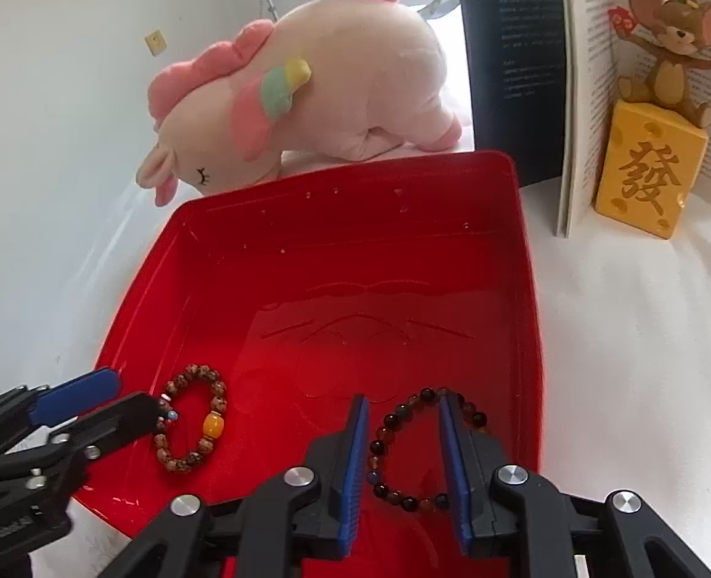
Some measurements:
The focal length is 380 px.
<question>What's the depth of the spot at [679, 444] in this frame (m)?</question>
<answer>0.124m</answer>
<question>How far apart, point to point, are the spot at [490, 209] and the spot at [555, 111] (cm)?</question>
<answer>8.9cm</answer>
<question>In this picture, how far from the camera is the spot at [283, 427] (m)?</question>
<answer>0.208m</answer>
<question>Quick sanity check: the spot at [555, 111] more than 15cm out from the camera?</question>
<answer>yes</answer>
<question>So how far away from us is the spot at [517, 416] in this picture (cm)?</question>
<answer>16.5cm</answer>
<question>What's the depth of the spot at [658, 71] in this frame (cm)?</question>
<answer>14.3cm</answer>
